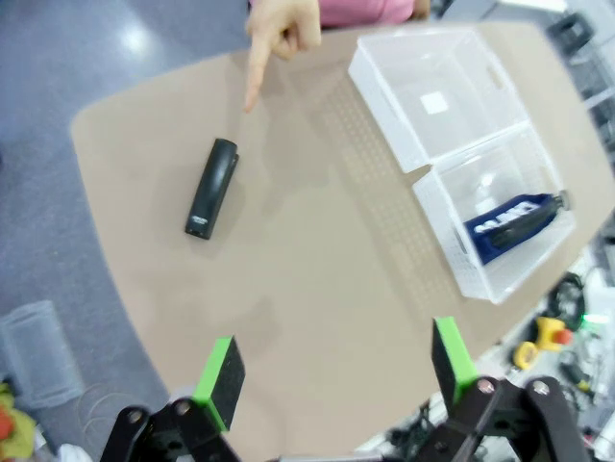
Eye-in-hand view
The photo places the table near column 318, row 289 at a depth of 17.8 in.
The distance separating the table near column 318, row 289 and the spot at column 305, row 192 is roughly 5.1 in.
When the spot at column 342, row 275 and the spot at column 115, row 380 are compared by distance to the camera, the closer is the spot at column 342, row 275.
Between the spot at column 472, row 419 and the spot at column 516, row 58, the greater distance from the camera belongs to the spot at column 516, row 58.
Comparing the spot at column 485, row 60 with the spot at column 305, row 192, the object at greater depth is the spot at column 485, row 60.
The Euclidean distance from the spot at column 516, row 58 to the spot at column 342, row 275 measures 28.4 in.
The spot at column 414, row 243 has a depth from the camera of 19.7 in.
